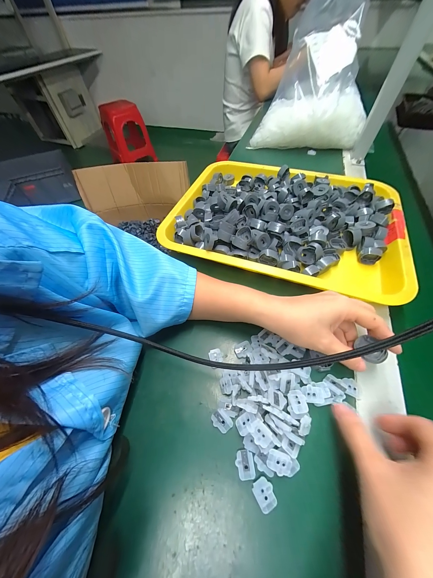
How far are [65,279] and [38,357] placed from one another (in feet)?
0.224

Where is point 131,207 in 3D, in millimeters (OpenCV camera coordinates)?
(-497, -478, 1148)

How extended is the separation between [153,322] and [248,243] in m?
0.181

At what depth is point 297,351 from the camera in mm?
242

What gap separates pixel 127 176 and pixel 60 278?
1108 millimetres

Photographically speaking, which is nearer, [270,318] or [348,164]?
[270,318]

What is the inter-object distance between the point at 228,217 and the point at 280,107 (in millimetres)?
461

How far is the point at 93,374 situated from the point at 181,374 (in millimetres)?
98

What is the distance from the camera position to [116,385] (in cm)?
18.0

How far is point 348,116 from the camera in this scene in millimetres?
481

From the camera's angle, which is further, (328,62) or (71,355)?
(328,62)

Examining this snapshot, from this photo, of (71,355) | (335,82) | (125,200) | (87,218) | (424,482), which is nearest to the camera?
(424,482)

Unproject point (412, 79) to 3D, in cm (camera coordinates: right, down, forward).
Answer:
(119.3, -127.4, 119.0)

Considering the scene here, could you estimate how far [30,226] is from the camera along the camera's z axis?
17.7cm

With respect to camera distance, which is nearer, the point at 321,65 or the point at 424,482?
the point at 424,482

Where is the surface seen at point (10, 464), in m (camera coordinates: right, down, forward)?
(-0.127, 0.108, 0.121)

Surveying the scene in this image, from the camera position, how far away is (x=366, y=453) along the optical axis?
0.149 meters

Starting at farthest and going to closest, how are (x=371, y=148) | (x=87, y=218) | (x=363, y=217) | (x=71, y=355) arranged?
(x=371, y=148), (x=363, y=217), (x=87, y=218), (x=71, y=355)

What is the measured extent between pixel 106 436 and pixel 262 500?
148 millimetres

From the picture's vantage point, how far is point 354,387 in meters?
0.216

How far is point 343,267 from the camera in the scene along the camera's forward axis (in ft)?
1.074

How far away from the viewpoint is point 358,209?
34.2 centimetres

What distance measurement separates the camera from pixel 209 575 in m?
0.153
